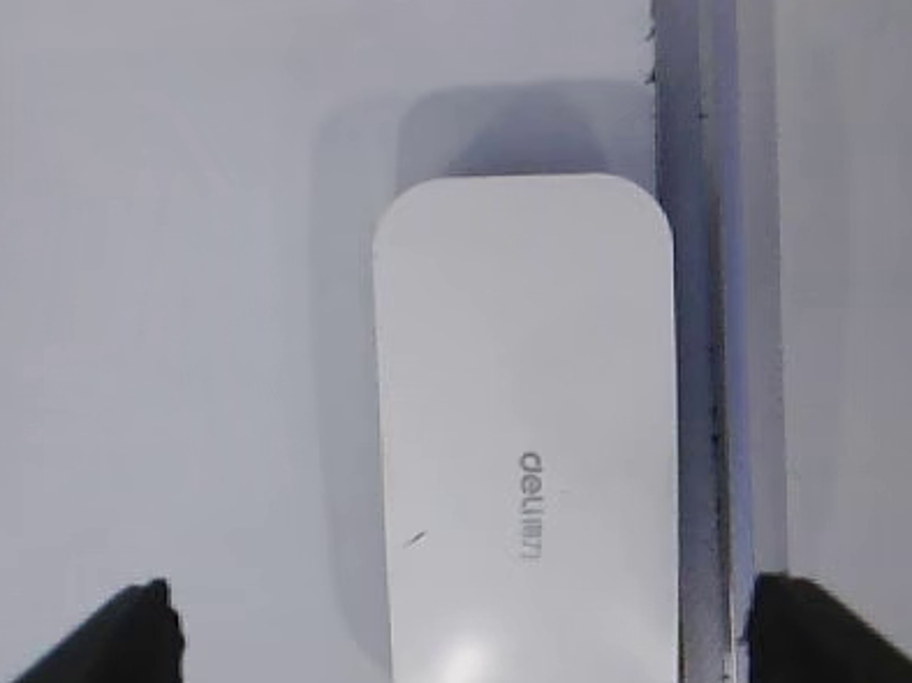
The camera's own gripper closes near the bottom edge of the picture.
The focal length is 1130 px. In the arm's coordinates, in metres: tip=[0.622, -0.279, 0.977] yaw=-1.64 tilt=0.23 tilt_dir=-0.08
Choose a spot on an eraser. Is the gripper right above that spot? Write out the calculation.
Eraser: at (526, 482)
Going straight down, the gripper lands at: (450, 426)
Offset right in the picture ≈ 0.016 m
Offset up in the picture ≈ -0.012 m
Picture right, in the arm's axes = (cos(yaw), sin(yaw)) = (cos(-1.64), sin(-1.64)) = (-0.069, -0.998)
Picture up, in the arm's axes = (-sin(yaw), cos(yaw)) = (0.998, -0.069)
Move = offset right × picture right + offset up × picture up = 0.016 × (-0.069, -0.998) + (-0.012) × (0.998, -0.069) = (-0.013, -0.015) m
Target = tip + move = (0.622, -0.279) + (-0.013, -0.015) = (0.609, -0.294) m
Length of the move = √((-0.013)² + (-0.015)²) = 0.01985 m
Lined up (within 0.02 m)? 0.01985 < 0.02, so yes
